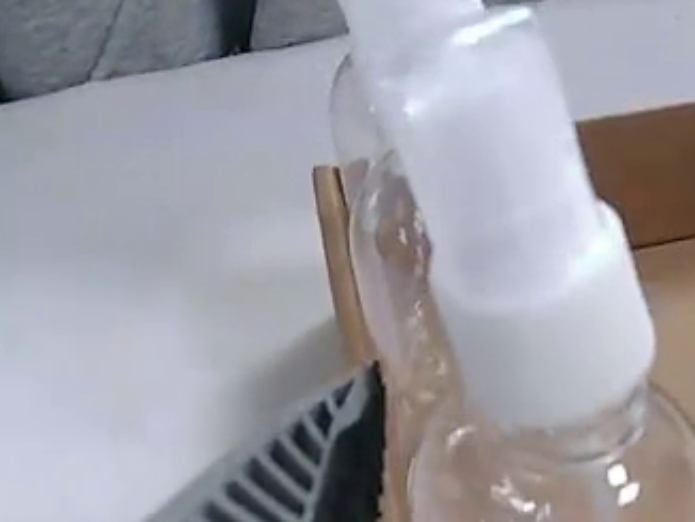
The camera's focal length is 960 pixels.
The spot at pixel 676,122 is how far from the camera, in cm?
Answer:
Approx. 27.1 centimeters.
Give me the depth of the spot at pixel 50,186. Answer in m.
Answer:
Approx. 0.387 meters.
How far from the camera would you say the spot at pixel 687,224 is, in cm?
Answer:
Approx. 29.7 centimeters.
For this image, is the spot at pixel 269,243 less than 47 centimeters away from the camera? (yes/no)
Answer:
Yes.
